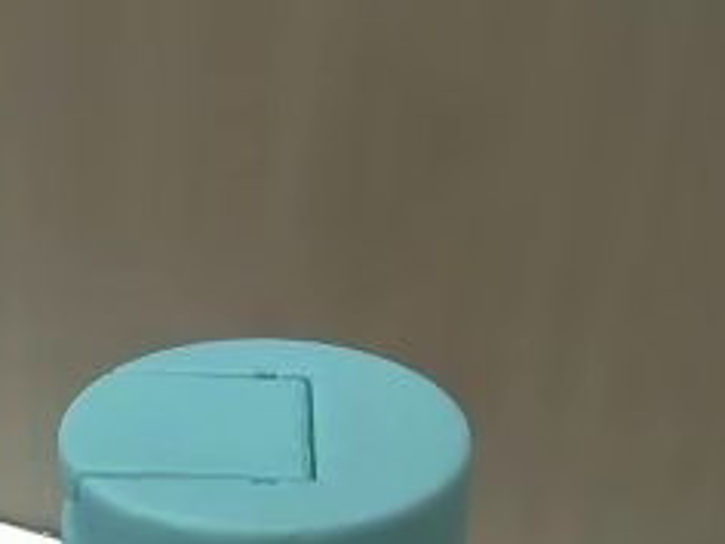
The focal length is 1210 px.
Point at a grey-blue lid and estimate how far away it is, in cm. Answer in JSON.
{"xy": [262, 493], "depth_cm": 11.9}
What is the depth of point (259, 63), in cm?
46.5
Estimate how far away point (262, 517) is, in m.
0.115
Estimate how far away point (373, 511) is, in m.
0.117
